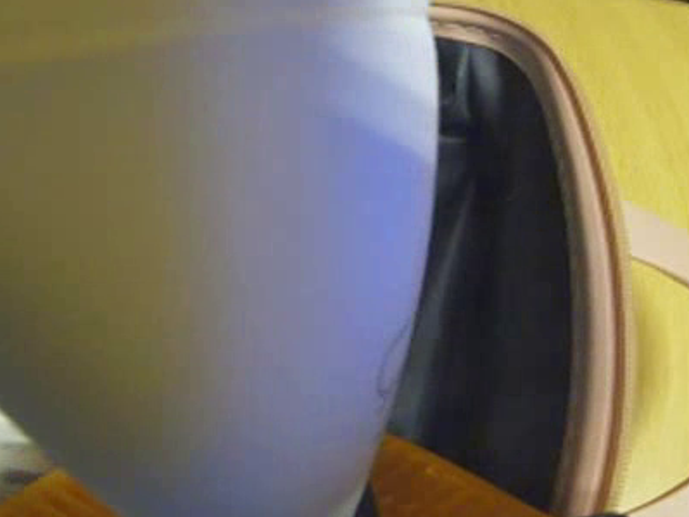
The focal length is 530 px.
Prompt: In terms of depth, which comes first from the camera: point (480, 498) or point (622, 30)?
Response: point (480, 498)

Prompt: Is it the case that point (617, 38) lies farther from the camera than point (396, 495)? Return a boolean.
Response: true

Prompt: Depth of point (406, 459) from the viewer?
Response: 12.2 cm

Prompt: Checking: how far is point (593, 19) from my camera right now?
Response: 28.2 cm

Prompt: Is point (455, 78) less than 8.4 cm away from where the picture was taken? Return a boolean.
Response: false

